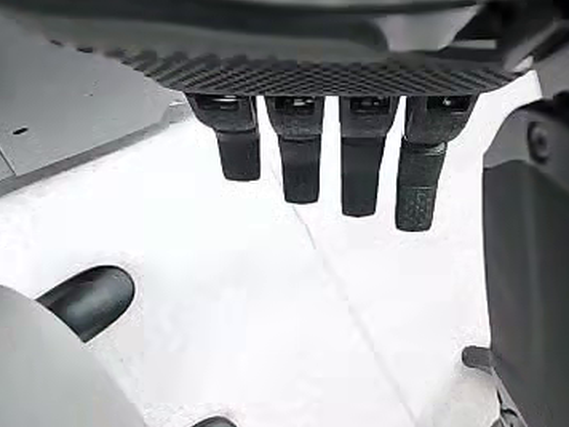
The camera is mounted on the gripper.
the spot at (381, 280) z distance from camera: 699 mm
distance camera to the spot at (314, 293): 661 mm
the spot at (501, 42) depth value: 62 mm
